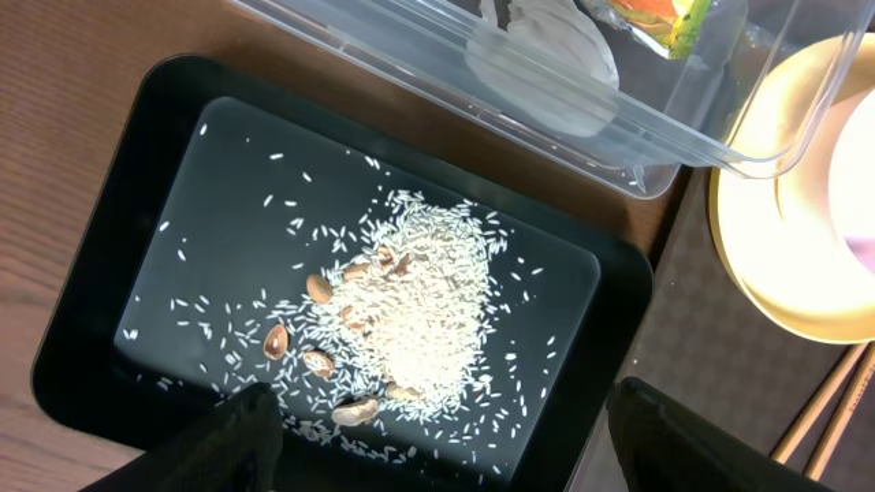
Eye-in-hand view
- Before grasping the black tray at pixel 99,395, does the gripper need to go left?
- yes
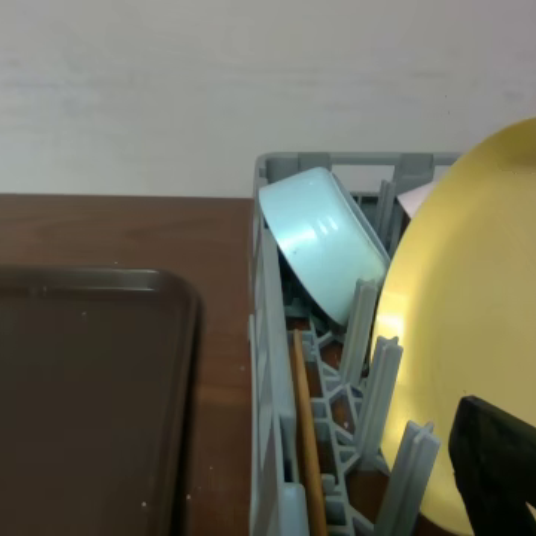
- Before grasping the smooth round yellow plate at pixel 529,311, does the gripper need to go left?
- no
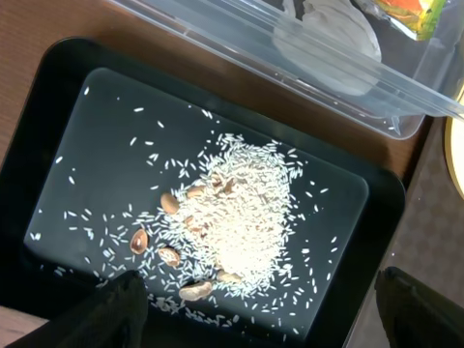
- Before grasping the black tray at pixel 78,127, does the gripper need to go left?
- yes
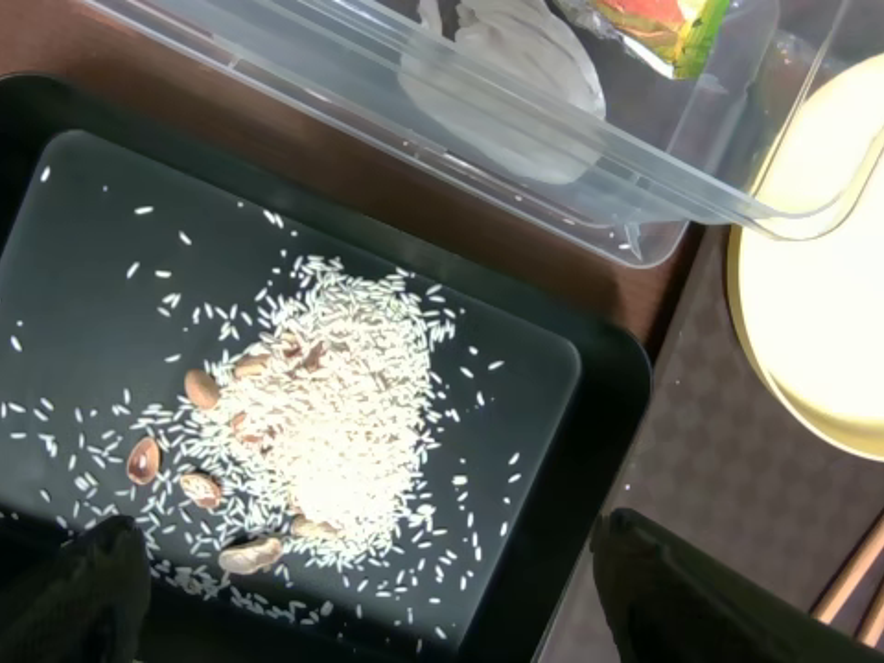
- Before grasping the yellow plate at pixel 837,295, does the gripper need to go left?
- no
